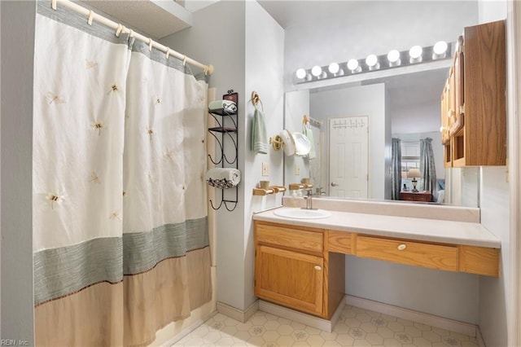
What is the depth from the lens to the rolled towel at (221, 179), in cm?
183.1
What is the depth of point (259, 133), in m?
1.954
